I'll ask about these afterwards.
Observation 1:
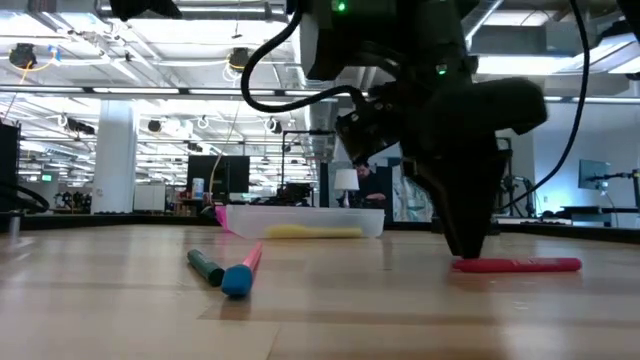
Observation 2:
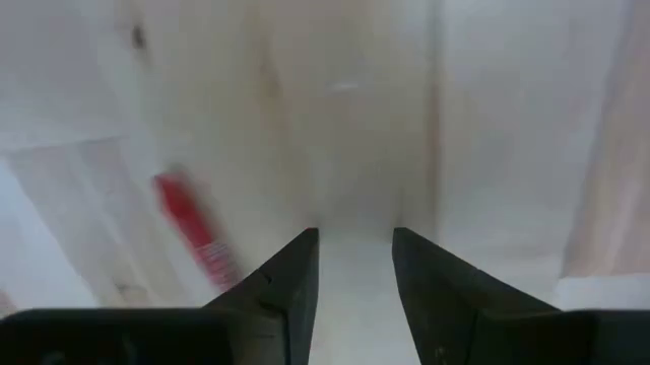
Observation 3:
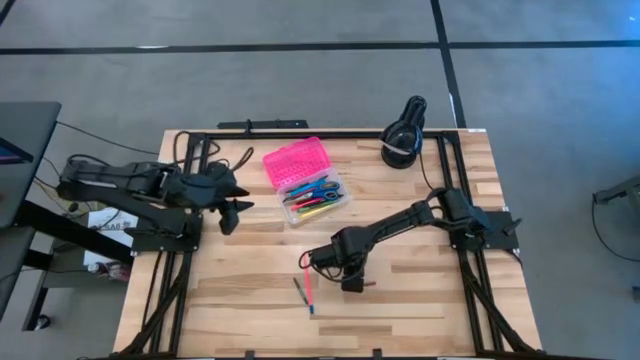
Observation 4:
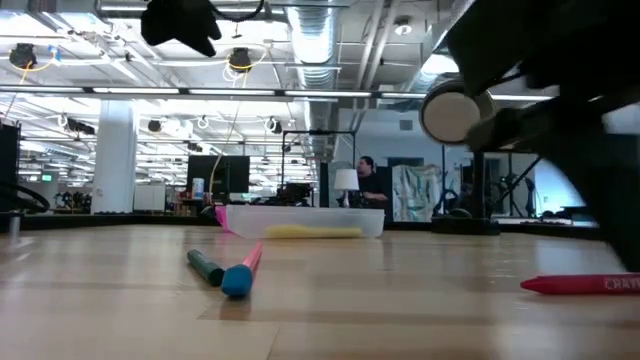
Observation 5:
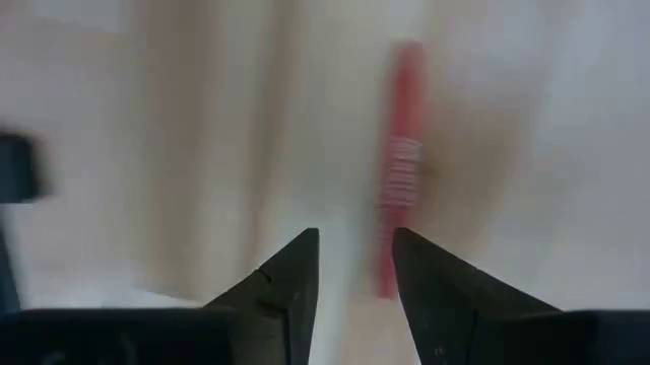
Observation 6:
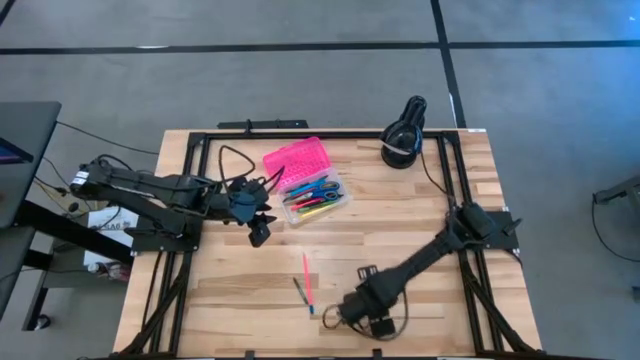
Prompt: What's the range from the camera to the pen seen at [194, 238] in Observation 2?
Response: Around 115 mm.

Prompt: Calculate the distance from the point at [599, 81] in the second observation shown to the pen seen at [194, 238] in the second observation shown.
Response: approx 131 mm

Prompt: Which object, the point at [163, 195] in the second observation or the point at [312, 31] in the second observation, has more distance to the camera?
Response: It's the point at [163, 195] in the second observation.

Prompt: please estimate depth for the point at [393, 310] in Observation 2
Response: About 130 mm.

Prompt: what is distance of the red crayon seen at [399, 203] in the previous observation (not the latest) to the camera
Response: 116 mm.

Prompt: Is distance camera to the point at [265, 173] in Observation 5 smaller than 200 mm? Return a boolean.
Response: true

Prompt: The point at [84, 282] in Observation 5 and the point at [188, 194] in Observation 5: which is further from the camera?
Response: The point at [84, 282] in Observation 5 is the farther one.

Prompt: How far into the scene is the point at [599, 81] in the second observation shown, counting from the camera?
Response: Maybe 87 mm.

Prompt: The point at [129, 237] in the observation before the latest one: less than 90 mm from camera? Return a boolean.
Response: false

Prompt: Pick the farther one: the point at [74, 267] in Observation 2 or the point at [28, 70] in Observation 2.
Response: The point at [74, 267] in Observation 2.

